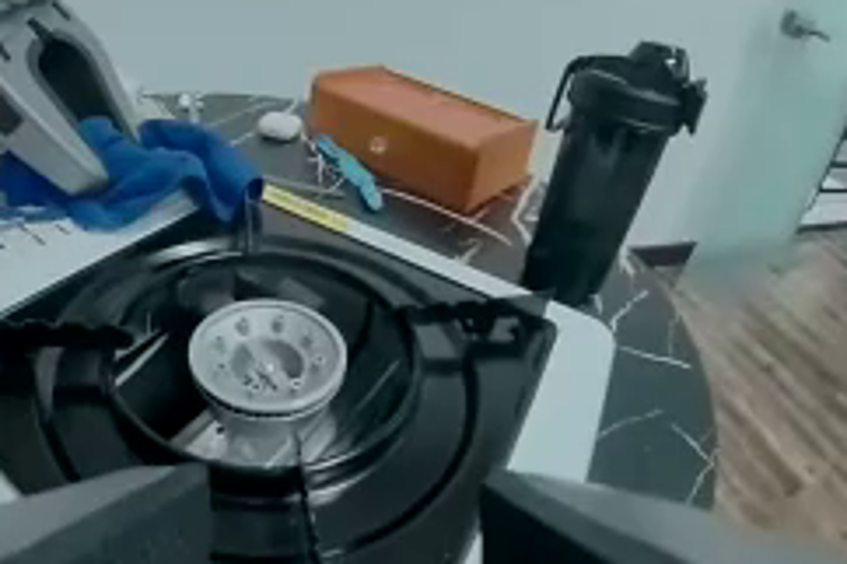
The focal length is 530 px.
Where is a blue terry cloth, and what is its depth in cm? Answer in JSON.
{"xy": [173, 152], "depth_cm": 29.7}
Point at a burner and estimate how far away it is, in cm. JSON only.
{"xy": [351, 397], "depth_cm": 21.3}
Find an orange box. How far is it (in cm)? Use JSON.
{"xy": [428, 141], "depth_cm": 54.6}
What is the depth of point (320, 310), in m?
0.255
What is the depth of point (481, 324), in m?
0.253
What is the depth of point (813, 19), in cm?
149.7
